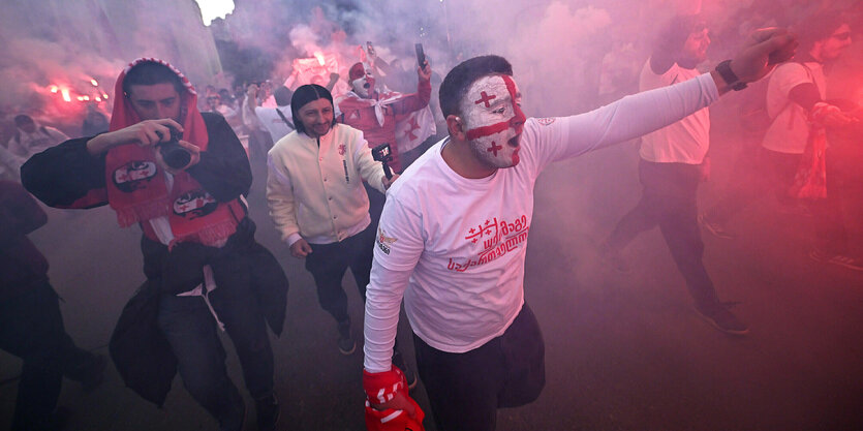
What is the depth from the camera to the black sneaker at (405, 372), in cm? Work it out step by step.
Edges: (394, 352), (415, 387)
Actual span across the line of sight: about 33.6 cm
Span in pixels = sqrt((415 - 394)^2 + (387 - 352)^2) = 41 px
Focal length: about 340 px
Depth = focal length * actual span / span in pixels = 340 * 33.6 / 41 = 278.6 cm
